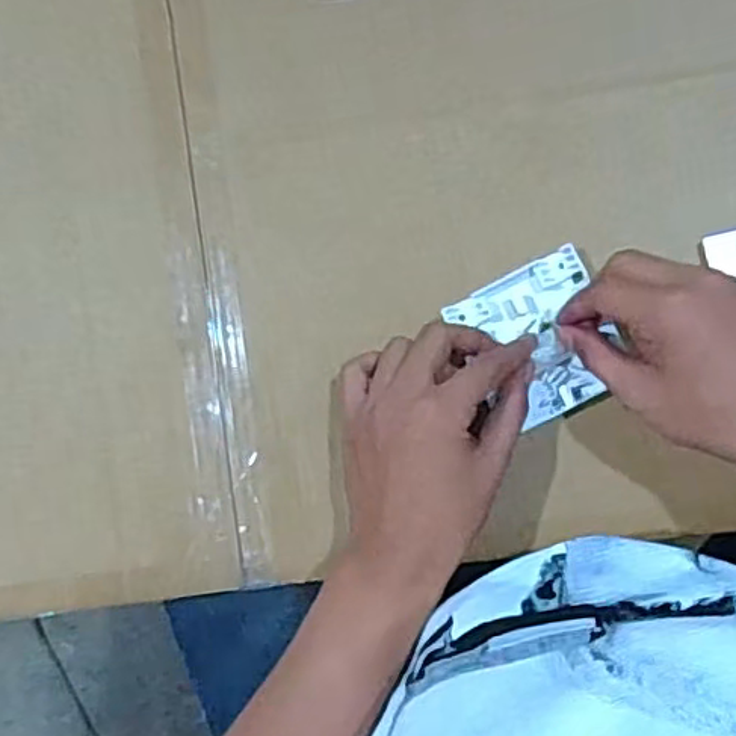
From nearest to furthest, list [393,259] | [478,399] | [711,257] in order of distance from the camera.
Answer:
1. [478,399]
2. [711,257]
3. [393,259]

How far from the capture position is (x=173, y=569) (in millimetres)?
553

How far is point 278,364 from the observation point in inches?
21.75

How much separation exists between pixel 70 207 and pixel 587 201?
0.326 metres

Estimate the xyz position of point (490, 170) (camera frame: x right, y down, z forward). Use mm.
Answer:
(78, -124, 562)

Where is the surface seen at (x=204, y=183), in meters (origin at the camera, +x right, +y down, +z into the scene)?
(-0.099, -0.113, 0.561)

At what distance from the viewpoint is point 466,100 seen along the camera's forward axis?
1.848 ft

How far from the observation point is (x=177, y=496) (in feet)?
1.820

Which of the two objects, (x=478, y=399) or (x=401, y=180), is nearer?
(x=478, y=399)

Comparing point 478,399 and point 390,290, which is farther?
point 390,290

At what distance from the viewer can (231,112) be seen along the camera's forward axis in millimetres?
561

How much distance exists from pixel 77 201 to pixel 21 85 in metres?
0.085

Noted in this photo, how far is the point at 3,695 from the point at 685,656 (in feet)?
4.105

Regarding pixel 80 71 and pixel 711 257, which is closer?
pixel 711 257

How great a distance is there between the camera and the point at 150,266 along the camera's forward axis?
0.565 meters

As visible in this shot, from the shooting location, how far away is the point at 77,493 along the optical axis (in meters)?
0.569

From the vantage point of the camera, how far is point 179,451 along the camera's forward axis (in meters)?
0.557

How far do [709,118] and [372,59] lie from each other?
20.9cm

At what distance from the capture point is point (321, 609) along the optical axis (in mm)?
455

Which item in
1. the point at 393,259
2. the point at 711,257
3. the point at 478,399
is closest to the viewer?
the point at 478,399

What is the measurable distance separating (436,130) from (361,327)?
5.26 inches

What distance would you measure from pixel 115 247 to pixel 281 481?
0.596 ft

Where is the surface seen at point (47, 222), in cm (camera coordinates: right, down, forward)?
(-20.3, -9.1, 58.5)
